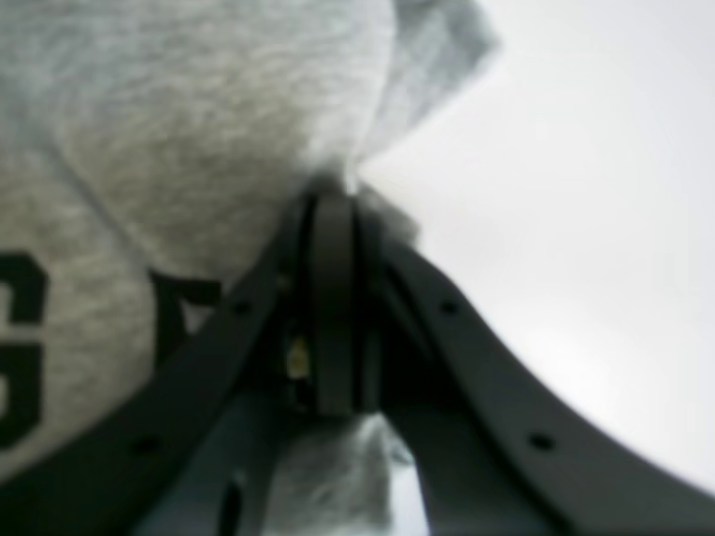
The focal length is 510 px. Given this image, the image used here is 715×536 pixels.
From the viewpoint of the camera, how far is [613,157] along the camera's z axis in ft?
0.371

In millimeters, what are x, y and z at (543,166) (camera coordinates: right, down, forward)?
(41, -23, 115)

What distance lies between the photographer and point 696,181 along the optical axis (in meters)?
0.111

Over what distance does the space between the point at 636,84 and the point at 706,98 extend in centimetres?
1.5

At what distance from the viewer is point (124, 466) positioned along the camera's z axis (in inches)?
2.15

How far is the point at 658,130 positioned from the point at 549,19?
0.113 ft

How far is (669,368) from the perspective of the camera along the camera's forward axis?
0.361 ft

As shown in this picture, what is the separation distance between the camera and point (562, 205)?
0.375 ft

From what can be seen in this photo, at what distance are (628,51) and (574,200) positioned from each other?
0.035 m

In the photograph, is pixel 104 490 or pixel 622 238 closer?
pixel 104 490

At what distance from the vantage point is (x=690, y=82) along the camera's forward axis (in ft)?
0.366

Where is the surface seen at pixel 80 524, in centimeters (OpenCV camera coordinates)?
(-2.6, 2.4, 4.7)

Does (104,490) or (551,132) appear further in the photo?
(551,132)

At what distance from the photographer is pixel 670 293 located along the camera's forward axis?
111 mm

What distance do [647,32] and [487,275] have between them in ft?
0.211

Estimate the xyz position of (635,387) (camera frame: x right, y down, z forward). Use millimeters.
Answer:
(59, 26, 111)

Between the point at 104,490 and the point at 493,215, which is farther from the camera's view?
the point at 493,215

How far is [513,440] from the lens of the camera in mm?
59

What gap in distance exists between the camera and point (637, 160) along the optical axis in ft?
0.369

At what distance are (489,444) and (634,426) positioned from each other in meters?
0.067

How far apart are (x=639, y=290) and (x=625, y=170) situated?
0.087ft
